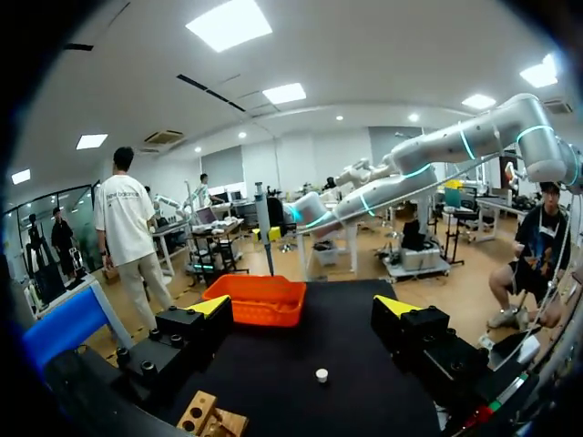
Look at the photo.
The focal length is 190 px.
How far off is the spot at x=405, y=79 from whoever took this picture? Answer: 200 cm
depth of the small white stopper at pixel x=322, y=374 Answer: 29 cm
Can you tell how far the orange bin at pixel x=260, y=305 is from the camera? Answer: 45 cm
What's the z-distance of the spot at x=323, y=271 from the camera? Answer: 239 cm
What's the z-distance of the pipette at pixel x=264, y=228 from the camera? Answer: 44 cm
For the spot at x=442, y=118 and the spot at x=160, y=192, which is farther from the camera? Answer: the spot at x=160, y=192
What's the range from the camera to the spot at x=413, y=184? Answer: 47 cm
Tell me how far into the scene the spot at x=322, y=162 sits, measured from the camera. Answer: 505 cm
